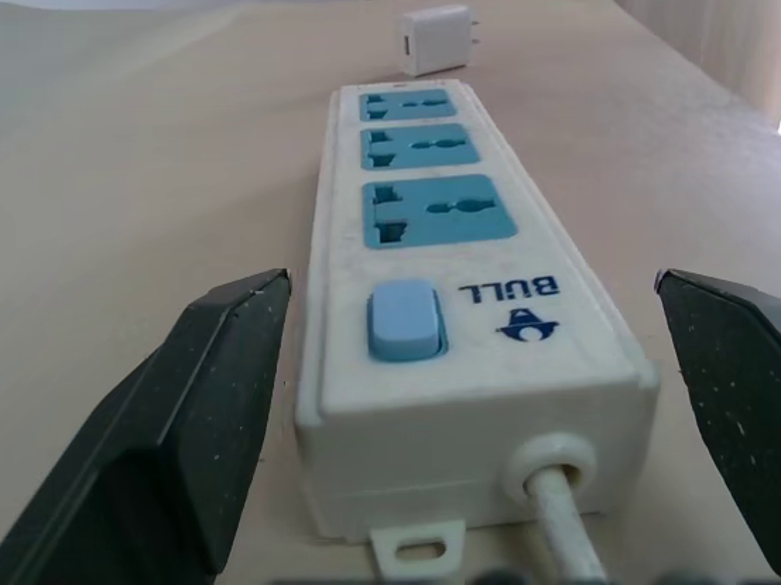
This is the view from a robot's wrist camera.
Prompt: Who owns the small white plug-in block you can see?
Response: I can't tell from the photo who owns it.

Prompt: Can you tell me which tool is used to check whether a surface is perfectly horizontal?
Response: A spirit level

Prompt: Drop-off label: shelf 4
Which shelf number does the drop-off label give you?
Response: Shelf 4

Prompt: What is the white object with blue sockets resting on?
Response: It is resting on a pale, flat surface that looks like a tabletop.

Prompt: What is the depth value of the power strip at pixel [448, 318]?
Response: 3.9 inches

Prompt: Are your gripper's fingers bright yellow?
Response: No, they're black.

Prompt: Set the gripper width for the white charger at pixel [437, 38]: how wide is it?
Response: 2.0 inches

